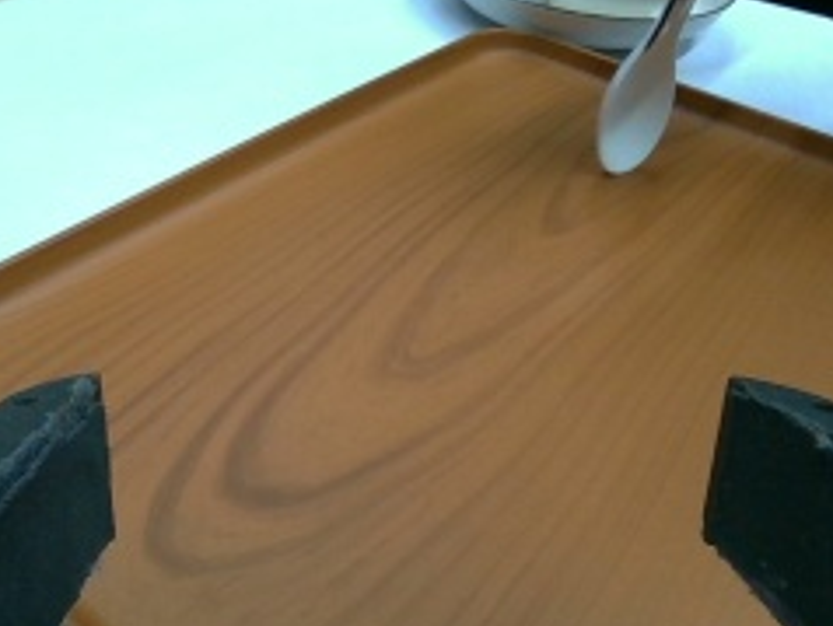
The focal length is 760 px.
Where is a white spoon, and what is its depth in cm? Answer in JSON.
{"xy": [645, 82], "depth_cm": 31.9}
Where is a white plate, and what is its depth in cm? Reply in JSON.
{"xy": [537, 12], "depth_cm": 42.1}
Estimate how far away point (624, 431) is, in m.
0.234
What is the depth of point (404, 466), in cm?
21.9
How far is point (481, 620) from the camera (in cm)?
18.8
